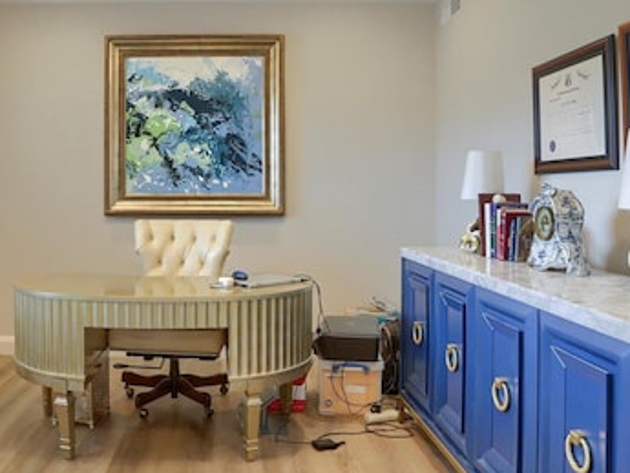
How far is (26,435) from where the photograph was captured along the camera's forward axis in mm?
2727

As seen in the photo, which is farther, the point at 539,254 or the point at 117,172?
the point at 117,172

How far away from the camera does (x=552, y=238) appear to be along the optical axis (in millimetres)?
2306

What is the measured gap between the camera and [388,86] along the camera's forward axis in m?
4.22

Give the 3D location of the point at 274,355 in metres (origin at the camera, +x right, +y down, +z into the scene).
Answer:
(-0.20, 0.54, 2.62)

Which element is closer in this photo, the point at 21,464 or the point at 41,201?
the point at 21,464

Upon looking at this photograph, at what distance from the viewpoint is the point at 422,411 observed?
9.68 ft

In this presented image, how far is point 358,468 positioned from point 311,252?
1.82 m

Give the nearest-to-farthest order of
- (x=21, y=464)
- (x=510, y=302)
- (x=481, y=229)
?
(x=510, y=302) < (x=21, y=464) < (x=481, y=229)

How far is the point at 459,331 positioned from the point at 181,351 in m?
1.31

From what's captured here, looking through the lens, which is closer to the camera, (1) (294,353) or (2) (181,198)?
(1) (294,353)

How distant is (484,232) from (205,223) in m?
1.58

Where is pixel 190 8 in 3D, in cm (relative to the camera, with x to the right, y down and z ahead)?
(-92, -169, 393)

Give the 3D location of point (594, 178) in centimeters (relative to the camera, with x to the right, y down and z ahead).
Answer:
(113, -25, 250)

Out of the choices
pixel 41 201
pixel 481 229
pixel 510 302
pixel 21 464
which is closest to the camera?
pixel 510 302

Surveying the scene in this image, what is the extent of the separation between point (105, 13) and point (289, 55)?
4.63ft

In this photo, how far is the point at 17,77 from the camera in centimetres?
383

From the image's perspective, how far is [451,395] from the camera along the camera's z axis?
259 cm

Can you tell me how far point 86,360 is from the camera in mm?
2487

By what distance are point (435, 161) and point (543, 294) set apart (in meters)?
2.57

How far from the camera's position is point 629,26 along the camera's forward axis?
2223 millimetres

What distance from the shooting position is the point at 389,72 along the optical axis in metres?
4.21

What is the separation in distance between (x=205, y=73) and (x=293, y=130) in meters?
0.77
